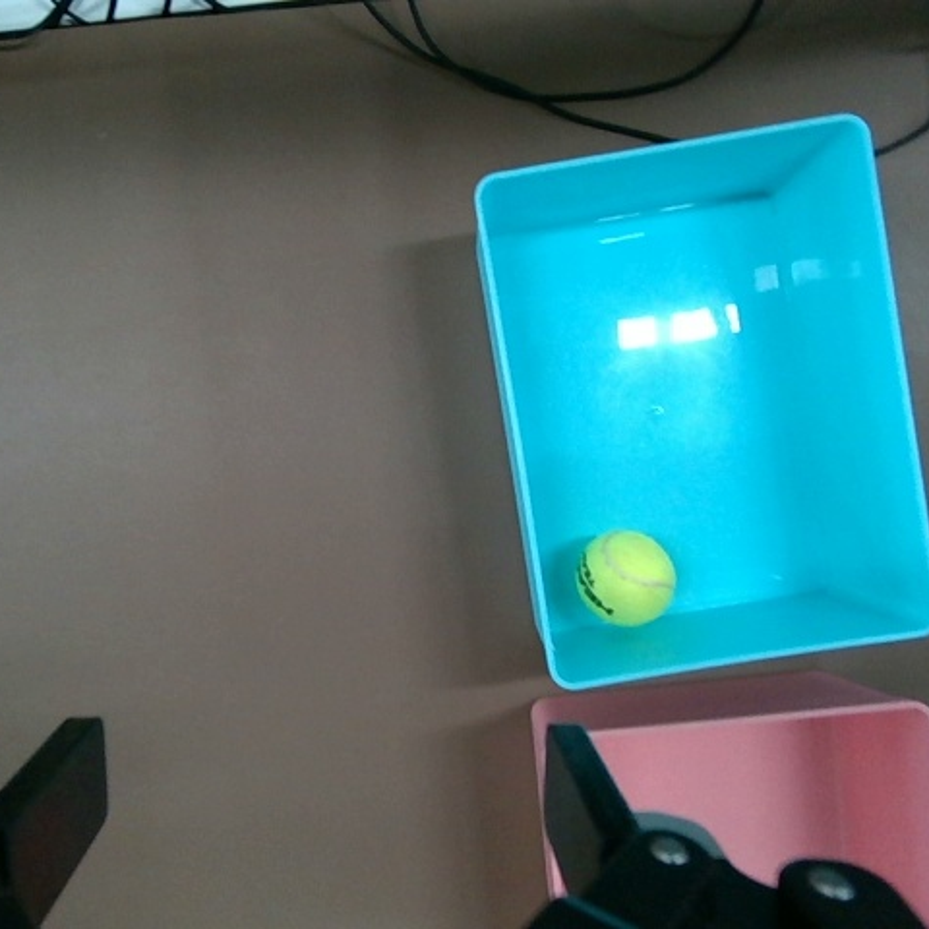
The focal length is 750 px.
Query: Distance of the ball from the lens?
Result: 499 millimetres.
Query: The ball less wide than 42 millimetres? (Y/N)
Result: N.
